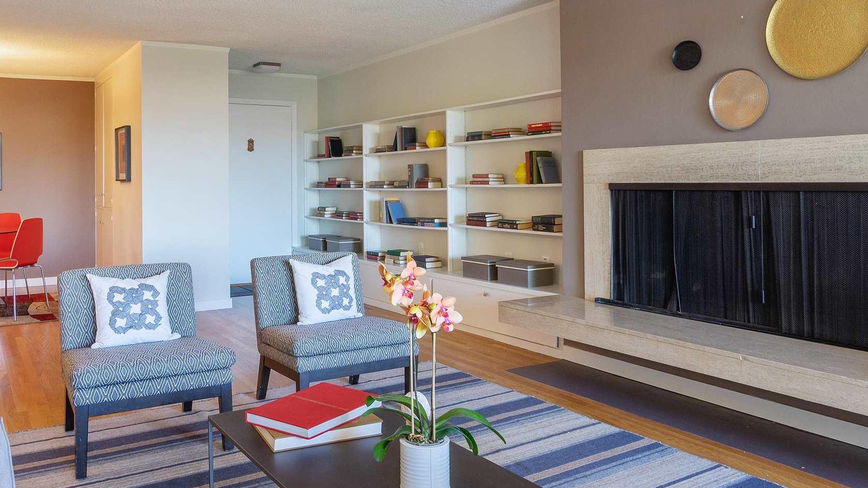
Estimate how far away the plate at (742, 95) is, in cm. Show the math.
Opposite edges: (739, 68), (739, 129)
Physical span ≈ 30.3 cm
Span in pixels = 129 − 68 = 61 px
Focal length ≈ 710 px
Depth = focal length × physical span / span in pixels = 710 × 30.3 / 61 = 352.7 cm
